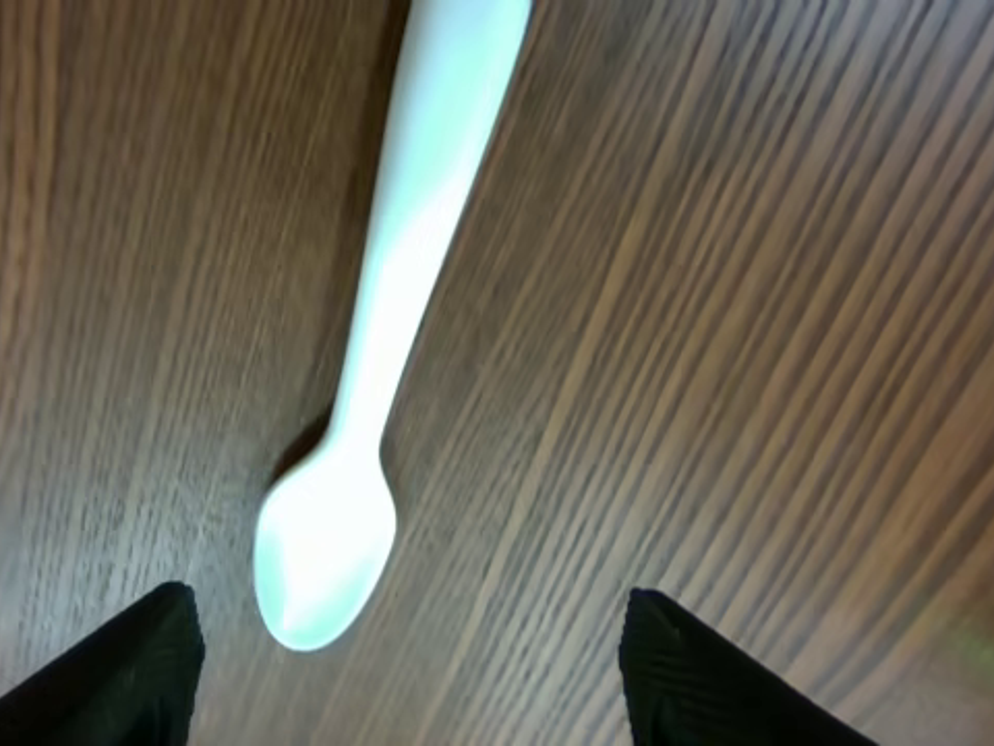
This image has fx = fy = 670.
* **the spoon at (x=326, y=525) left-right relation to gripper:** Left.
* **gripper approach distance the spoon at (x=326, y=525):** 0.058 meters.
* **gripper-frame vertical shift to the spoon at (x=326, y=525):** Down by 0.028 meters.
